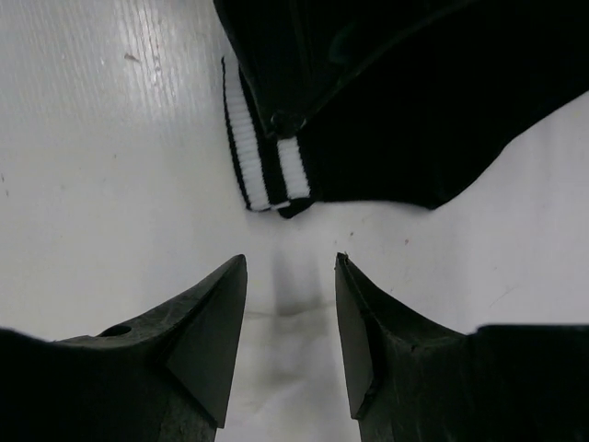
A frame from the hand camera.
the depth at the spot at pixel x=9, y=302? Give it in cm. 19.1 cm, roughly.
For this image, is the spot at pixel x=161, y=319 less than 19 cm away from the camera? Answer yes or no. yes
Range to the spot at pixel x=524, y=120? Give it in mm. About 193 mm from the camera.
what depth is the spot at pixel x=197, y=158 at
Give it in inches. Around 7.3 in.
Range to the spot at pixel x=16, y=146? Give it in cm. Maybe 17.7 cm.
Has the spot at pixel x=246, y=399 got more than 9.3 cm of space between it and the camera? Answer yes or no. yes
